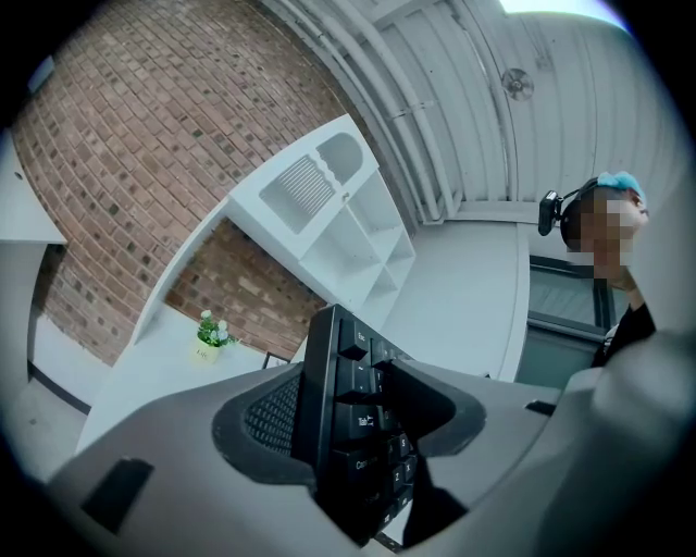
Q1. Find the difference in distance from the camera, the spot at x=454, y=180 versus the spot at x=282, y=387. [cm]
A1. 130.1 cm

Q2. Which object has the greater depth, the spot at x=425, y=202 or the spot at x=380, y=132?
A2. The spot at x=425, y=202

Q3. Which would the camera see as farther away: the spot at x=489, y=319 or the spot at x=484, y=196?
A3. The spot at x=484, y=196

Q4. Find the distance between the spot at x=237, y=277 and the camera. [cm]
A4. 67.2 cm

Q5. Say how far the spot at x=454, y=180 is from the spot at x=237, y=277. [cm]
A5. 202.8 cm

